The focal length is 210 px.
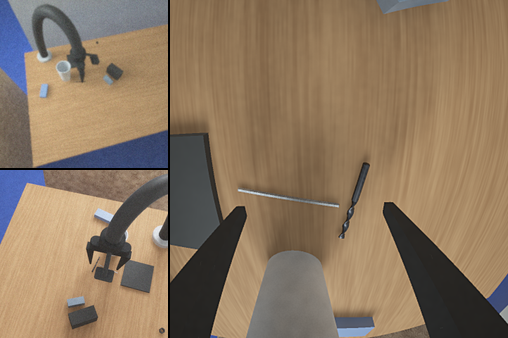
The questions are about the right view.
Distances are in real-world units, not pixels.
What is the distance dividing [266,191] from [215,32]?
0.11m

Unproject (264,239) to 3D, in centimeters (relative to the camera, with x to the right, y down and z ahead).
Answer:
(-6.0, 5.8, 15.4)

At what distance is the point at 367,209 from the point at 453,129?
9.1 cm

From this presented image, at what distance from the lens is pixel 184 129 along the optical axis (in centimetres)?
11.0

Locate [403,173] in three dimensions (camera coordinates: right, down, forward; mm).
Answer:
(48, 3, 148)

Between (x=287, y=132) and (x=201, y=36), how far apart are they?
0.283ft

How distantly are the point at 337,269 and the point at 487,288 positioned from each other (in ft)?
1.17

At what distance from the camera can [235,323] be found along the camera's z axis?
8.36 inches

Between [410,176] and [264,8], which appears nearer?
[264,8]

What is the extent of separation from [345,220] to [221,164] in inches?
3.94

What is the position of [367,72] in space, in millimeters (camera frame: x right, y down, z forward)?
(18, -58, 116)

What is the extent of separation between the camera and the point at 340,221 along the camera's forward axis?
15.7 cm

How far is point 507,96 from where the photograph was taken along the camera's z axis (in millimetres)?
137

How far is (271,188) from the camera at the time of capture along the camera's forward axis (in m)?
0.14

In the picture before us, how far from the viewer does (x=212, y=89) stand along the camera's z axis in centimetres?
10.4

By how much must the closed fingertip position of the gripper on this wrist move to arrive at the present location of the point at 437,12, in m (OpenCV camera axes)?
(0.087, -0.133, -0.023)

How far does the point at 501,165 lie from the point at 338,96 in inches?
6.90

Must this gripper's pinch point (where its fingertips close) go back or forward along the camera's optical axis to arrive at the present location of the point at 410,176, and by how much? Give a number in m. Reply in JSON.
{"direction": "forward", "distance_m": 0.024}

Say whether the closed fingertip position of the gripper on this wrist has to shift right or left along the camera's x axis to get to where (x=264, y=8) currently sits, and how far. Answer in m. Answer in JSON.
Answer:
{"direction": "left", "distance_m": 0.026}

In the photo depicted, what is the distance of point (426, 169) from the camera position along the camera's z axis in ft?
0.49

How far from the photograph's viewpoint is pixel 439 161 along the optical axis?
14.9 centimetres

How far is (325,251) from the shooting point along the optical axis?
0.550ft
